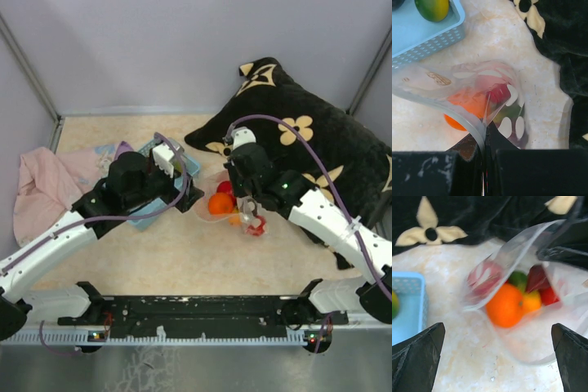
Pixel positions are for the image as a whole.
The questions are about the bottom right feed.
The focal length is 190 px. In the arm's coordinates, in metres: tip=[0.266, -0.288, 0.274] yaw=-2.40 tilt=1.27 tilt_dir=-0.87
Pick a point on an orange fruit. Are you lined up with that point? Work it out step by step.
Orange fruit: at (506, 305)
Where the gripper would land if lowered straight down: (484, 360)
Offset right in the picture ≈ 0.025 m
Offset up in the picture ≈ 0.068 m
Picture right, in the arm's axes = (cos(yaw), sin(yaw)) = (cos(-2.40), sin(-2.40)) = (-0.737, -0.675)
Picture up, in the arm's axes = (-sin(yaw), cos(yaw)) = (0.675, -0.737)
Move = offset right × picture right + offset up × picture up = 0.025 × (-0.737, -0.675) + 0.068 × (0.675, -0.737) = (0.027, -0.067) m
Target = tip + move = (0.266, -0.288) + (0.027, -0.067) = (0.293, -0.355) m
Length of the move = √(0.027² + (-0.067)²) = 0.072 m
Lined up (within 0.02 m)? 0.072 ≥ 0.02, so no
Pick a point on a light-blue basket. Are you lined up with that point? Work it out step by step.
Light-blue basket: at (414, 315)
Where the gripper would land if lowered straight down: (484, 360)
Offset right in the picture ≈ -0.151 m
Offset up in the picture ≈ 0.087 m
Picture right, in the arm's axes = (cos(yaw), sin(yaw)) = (cos(-2.40), sin(-2.40)) = (-0.737, -0.675)
Picture up, in the arm's axes = (-sin(yaw), cos(yaw)) = (0.675, -0.737)
Move = offset right × picture right + offset up × picture up = -0.151 × (-0.737, -0.675) + 0.087 × (0.675, -0.737) = (0.170, 0.038) m
Target = tip + move = (0.266, -0.288) + (0.170, 0.038) = (0.436, -0.250) m
Length of the move = √(0.170² + 0.038²) = 0.174 m
Lined up (within 0.02 m)? 0.174 ≥ 0.02, so no
